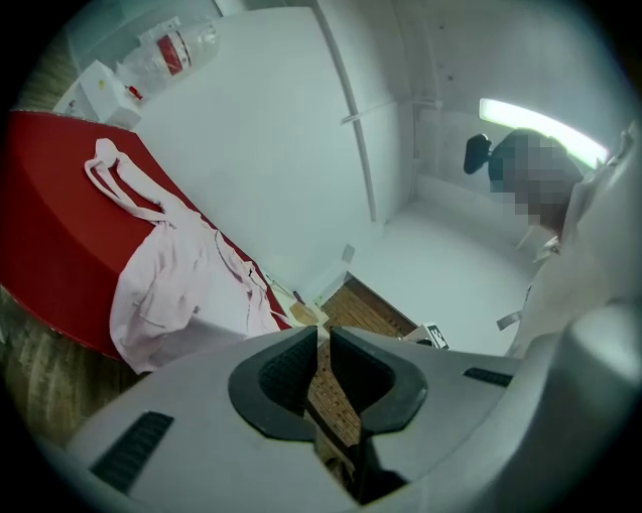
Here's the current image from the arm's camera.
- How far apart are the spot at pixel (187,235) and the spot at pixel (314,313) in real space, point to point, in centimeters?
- About 101.3 centimeters
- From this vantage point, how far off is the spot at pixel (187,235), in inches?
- About 17.6 inches
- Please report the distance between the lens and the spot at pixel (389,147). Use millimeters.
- About 1354 millimeters
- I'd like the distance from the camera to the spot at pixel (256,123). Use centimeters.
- About 70.1 centimeters
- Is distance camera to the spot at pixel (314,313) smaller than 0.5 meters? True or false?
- False
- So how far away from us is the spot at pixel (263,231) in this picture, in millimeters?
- About 1120 millimeters
